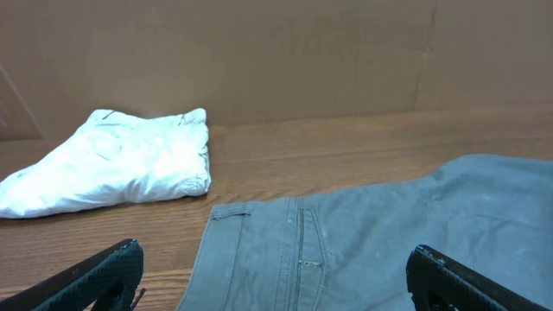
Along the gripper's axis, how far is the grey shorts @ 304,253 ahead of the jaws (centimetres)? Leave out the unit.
15.8
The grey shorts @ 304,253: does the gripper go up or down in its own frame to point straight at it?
down
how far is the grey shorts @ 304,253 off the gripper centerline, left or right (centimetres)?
3.0 right
